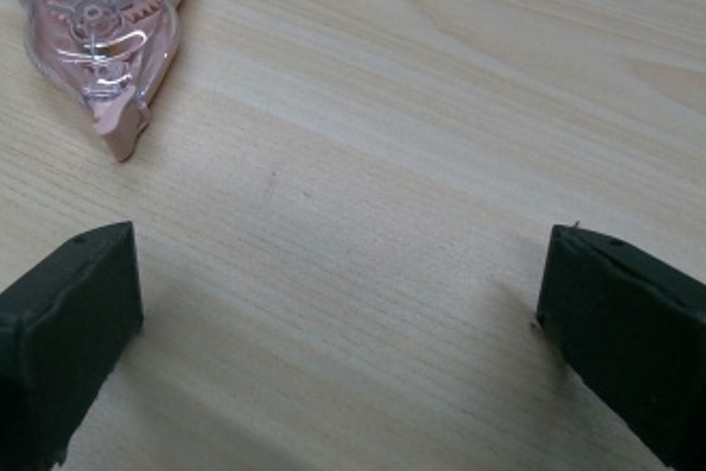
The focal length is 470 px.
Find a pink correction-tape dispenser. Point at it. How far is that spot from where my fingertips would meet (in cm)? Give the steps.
Where the fingertips would meet: at (335, 240), depth ~ 11.2 cm
Pink correction-tape dispenser: at (99, 1), depth ~ 13.1 cm
Forward = object depth - fingertip depth = 13.1 - 11.2 = 1.9 cm
Right of the fingertips ~ -6.5 cm
Down from the fingertips ~ -6.7 cm
Total distance = sqrt(forward**2 + right**2 + down**2) = sqrt(1.9**2 + (-6.5)**2 + (-6.7)**2) = 9.5 cm
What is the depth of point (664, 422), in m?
0.060
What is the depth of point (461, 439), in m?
0.088
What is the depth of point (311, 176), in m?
0.116
